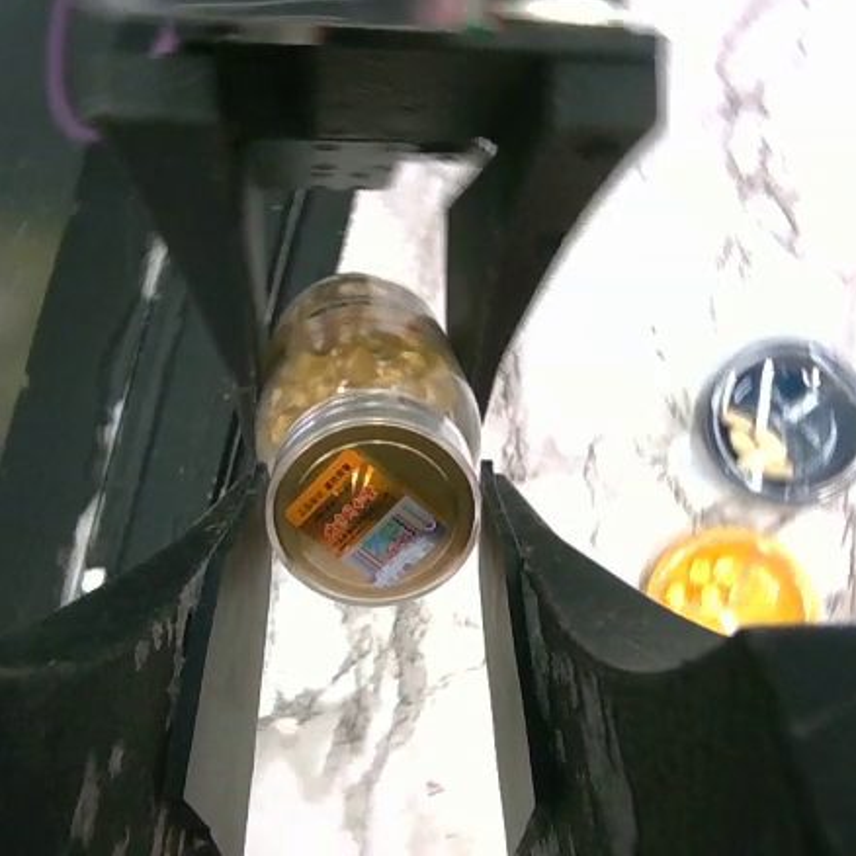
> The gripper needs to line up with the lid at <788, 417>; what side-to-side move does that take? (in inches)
7.2 inches to the right.
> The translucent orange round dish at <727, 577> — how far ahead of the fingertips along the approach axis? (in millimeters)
About 80 millimeters.
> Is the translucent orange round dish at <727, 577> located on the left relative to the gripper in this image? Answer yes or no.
No.
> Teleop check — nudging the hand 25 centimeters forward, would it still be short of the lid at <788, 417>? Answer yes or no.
No.
